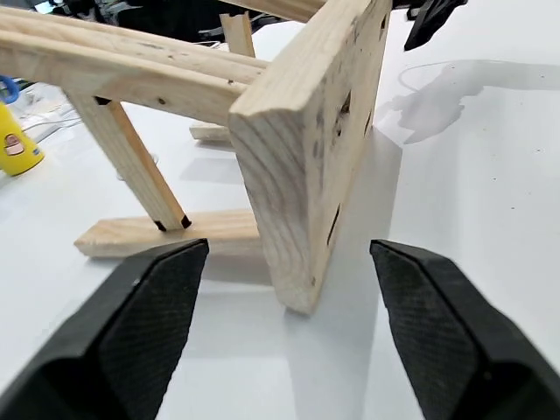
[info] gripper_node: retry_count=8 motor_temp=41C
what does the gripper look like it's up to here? lining up to grab a piece of the frame
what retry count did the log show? 8
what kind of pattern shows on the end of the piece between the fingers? wood grain lines
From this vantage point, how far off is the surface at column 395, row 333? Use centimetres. 8.4
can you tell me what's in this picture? two black gripper fingers are open around the end of a wooden frame sitting on a white surface, with something yellow off to the left.
